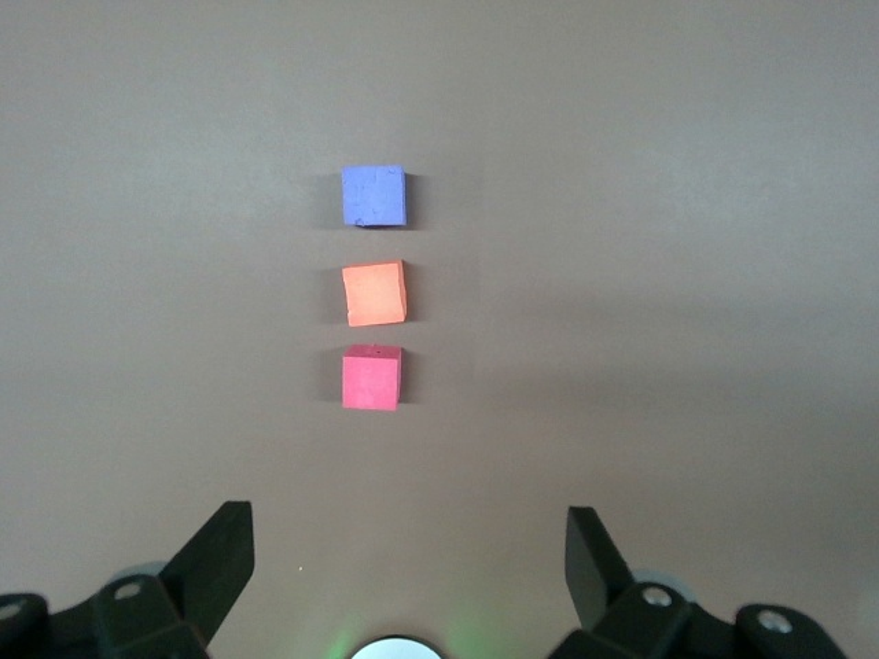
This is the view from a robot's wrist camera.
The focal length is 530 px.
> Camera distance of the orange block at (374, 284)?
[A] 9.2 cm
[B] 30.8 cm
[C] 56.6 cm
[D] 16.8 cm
[C]
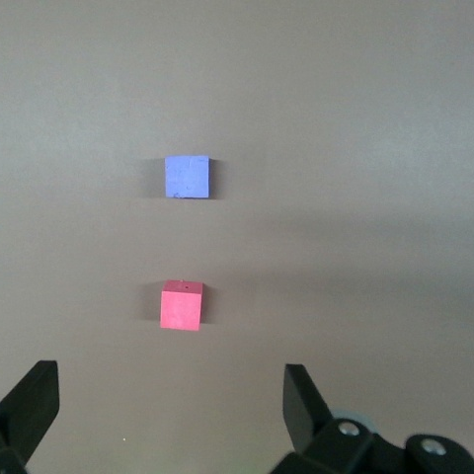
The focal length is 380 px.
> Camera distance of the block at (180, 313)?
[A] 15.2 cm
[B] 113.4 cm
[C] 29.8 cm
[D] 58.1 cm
[D]
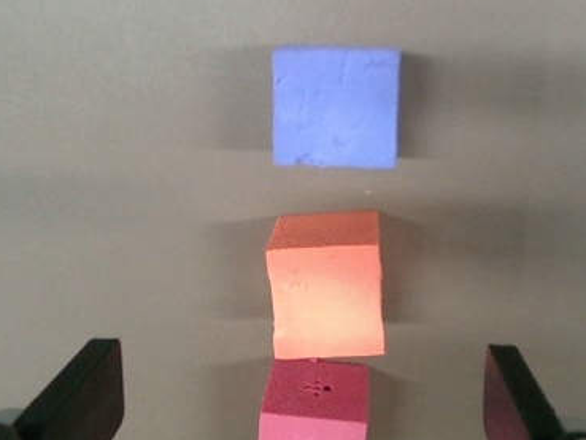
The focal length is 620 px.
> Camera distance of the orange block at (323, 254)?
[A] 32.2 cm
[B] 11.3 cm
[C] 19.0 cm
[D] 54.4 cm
[A]
